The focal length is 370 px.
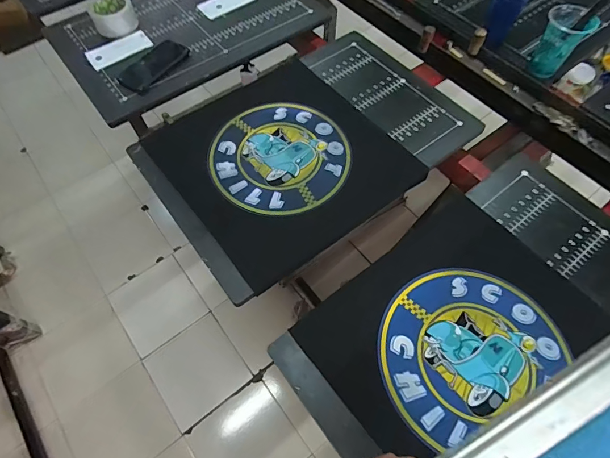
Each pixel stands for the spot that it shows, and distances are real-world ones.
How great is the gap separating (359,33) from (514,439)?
0.882m

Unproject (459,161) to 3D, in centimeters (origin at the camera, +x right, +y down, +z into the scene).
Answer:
(32.0, -14.1, 77.5)

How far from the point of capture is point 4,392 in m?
1.365

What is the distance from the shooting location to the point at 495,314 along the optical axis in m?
0.568

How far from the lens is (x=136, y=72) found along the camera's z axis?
2.736ft

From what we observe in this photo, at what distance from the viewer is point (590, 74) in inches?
80.55

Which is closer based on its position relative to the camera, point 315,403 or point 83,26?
point 315,403

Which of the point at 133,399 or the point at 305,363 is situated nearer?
the point at 305,363

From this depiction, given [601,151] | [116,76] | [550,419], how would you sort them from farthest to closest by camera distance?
[116,76], [601,151], [550,419]

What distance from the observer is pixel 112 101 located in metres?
0.794

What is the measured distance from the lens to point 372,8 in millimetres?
957

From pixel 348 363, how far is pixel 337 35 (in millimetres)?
763

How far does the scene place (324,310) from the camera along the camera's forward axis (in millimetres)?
586

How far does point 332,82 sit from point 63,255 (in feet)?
5.026

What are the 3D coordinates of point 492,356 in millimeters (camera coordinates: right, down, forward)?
(269, 183, 536)

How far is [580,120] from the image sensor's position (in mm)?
748

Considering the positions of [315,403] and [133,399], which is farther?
[133,399]

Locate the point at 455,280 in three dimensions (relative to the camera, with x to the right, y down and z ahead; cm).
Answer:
(23.9, 8.2, 59.2)

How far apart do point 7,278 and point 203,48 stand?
143.1cm

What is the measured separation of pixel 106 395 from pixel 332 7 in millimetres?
1479

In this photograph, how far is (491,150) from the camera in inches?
35.30

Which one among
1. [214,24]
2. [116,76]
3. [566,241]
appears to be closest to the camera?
[566,241]

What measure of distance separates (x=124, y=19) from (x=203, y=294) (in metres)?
0.968
